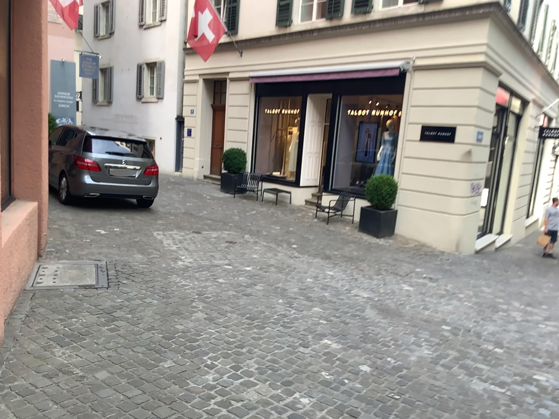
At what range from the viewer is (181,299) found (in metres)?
4.30

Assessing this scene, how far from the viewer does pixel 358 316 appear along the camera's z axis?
4.56m

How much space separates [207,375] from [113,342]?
762mm

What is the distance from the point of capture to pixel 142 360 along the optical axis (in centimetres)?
299

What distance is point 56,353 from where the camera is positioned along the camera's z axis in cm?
291

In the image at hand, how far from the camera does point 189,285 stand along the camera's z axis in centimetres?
473

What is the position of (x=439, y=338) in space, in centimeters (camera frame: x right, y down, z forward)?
(151, 119, 429)

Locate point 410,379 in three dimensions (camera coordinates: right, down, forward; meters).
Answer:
(0.95, 1.19, 3.26)

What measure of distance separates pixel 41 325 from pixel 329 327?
7.51 feet

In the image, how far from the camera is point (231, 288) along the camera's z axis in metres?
4.84

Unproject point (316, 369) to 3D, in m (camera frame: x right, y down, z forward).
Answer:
(0.29, 1.09, 3.20)

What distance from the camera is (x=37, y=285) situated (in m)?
4.10

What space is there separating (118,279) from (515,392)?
358 centimetres

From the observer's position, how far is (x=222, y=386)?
2781mm

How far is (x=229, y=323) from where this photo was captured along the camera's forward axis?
12.6 feet
